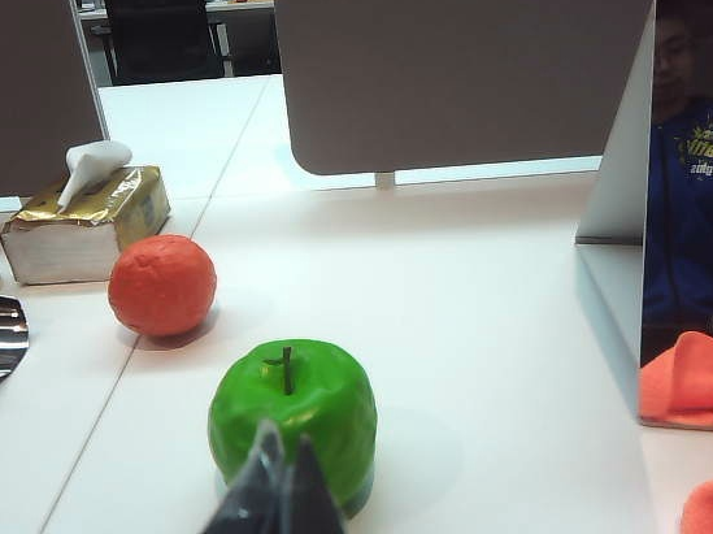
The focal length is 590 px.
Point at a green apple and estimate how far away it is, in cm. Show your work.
Location: (295, 416)
Endpoints: (212, 400), (375, 439)
Size in pixels = √((375 - 212)² + (439 - 400)²) = 168 px
True size ≈ 7.6 cm
Depth = focal length × true size / size in pixels = 590 × 7.6 / 168 = 26.7 cm
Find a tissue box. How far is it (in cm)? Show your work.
Location: (85, 222)
Endpoints: (4, 252), (169, 210)
Size in pixels = √((169 - 4)² + (252 - 210)²) = 170 px
True size ≈ 15.3 cm
Depth = focal length × true size / size in pixels = 590 × 15.3 / 170 = 53.1 cm
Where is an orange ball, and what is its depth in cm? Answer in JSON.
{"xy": [164, 285], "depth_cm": 38.9}
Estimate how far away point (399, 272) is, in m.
0.487
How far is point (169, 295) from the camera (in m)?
0.392
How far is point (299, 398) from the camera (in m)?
0.256
